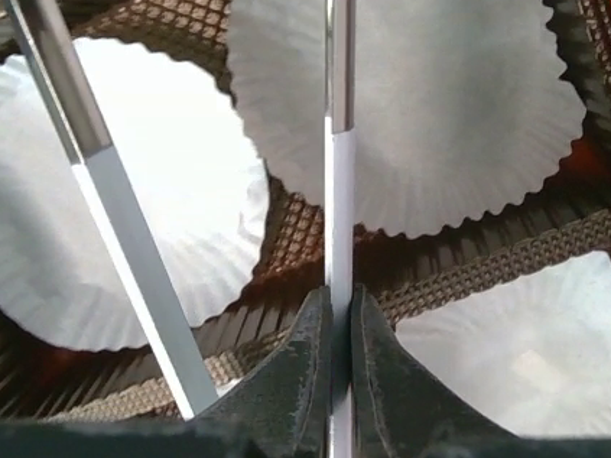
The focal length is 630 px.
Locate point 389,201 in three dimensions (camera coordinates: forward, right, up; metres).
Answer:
(0.177, 0.024, 0.008)

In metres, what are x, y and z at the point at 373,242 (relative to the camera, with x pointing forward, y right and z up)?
(0.183, 0.020, -0.004)

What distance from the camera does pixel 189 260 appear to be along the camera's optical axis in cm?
19.8

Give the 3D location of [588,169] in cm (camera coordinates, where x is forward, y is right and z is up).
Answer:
(15.3, 7.2, 1.5)

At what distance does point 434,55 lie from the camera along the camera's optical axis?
0.549ft

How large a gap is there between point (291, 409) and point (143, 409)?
0.12m

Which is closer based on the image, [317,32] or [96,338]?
[317,32]

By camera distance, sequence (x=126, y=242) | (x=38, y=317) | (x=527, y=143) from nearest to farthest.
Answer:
(x=126, y=242)
(x=527, y=143)
(x=38, y=317)

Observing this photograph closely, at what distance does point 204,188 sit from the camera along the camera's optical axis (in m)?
0.19

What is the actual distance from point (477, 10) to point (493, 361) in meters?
0.11

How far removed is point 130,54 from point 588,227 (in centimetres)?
12.7

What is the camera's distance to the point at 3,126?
188 mm

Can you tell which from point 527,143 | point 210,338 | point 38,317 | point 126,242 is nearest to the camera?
point 126,242

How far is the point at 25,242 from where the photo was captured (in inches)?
8.03

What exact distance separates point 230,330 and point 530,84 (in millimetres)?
106

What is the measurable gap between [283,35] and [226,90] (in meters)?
0.02

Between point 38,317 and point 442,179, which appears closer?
point 442,179

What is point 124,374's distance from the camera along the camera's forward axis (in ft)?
0.62

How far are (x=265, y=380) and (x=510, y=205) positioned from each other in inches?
3.92

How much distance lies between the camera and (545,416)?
0.671 feet

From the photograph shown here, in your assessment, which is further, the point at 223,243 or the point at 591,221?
the point at 223,243

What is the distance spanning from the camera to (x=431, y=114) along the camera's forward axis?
17.3 centimetres

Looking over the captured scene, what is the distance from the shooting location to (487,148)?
16.7 centimetres
